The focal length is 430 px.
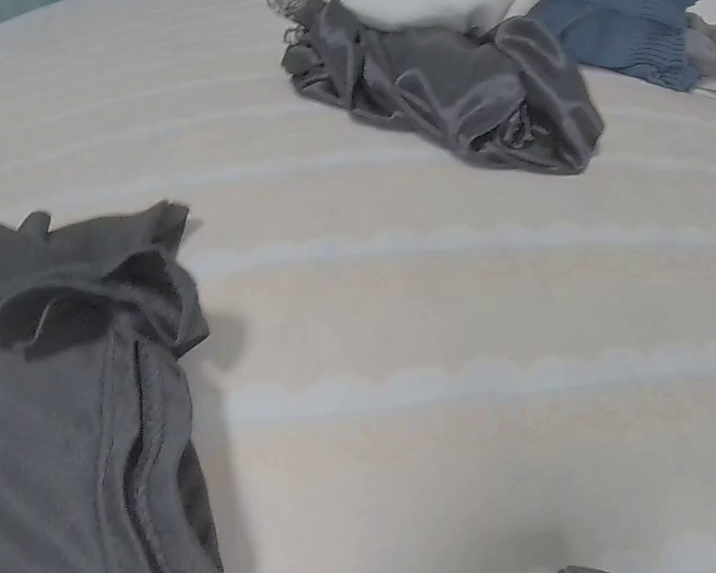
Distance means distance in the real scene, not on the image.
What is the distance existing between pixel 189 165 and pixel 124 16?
0.595m

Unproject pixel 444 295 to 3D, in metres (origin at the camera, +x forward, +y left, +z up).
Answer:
(0.183, -0.036, -0.003)

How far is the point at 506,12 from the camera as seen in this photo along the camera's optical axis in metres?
0.303

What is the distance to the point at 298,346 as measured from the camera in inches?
6.53

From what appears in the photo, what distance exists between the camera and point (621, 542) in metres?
0.111

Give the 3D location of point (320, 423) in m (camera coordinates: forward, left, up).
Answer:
(0.144, 0.013, -0.046)

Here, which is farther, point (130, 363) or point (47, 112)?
point (47, 112)

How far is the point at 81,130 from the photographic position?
0.315 metres

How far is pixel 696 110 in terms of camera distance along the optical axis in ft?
1.126

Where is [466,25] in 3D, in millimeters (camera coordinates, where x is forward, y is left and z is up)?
(306, -81, 198)

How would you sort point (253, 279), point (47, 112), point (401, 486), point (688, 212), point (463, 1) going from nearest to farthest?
point (401, 486) → point (253, 279) → point (688, 212) → point (463, 1) → point (47, 112)

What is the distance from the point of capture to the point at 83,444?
0.124 m

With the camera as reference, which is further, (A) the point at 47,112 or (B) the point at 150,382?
(A) the point at 47,112

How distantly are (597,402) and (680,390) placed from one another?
0.041m

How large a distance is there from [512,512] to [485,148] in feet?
0.644

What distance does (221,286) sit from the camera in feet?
0.621

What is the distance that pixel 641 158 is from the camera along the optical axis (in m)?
0.268

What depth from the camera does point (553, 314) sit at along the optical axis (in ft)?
0.574

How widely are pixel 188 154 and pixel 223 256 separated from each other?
4.26 inches

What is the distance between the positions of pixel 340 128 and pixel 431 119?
0.060m

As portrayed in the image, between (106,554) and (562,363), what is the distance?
6.66 inches

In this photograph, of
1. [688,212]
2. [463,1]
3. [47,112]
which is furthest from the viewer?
[47,112]
